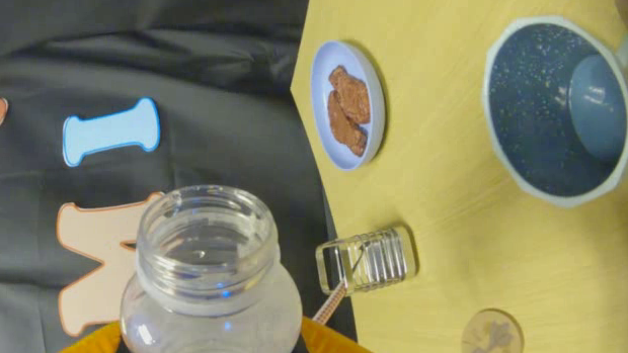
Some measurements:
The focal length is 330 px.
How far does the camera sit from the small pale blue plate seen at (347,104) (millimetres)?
464
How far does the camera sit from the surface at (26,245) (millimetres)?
558
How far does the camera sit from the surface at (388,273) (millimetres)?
354
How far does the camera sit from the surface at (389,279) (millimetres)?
355
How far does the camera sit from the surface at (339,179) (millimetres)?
559
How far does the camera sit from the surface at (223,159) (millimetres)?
747
